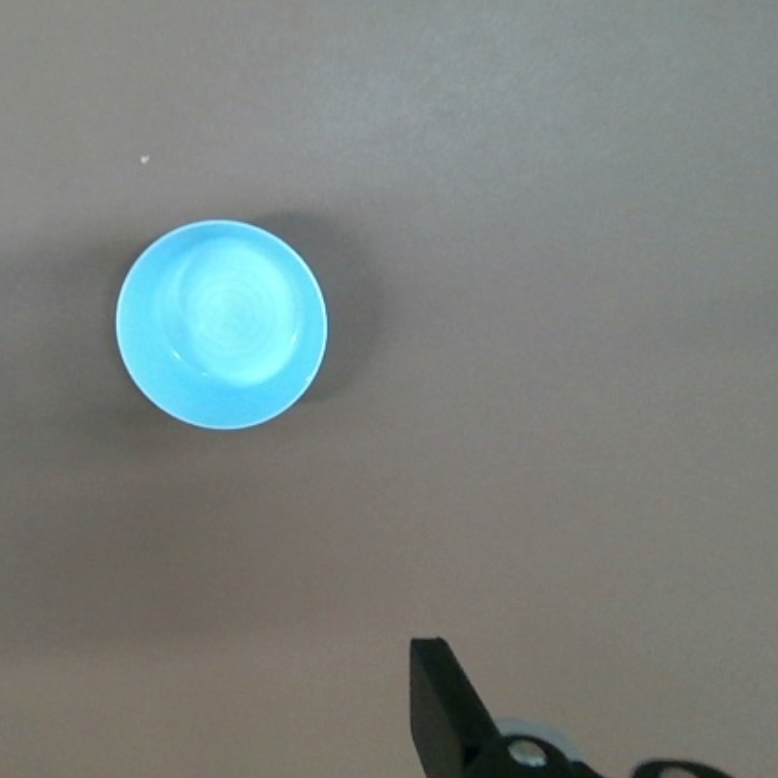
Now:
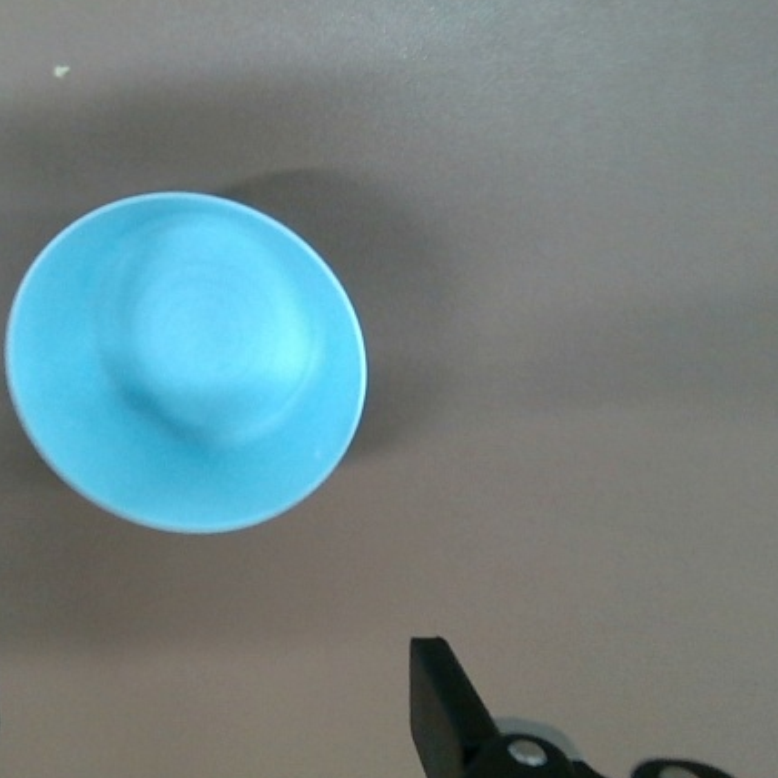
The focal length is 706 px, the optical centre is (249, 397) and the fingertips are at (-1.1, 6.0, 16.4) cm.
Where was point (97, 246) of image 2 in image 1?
[167, 258]
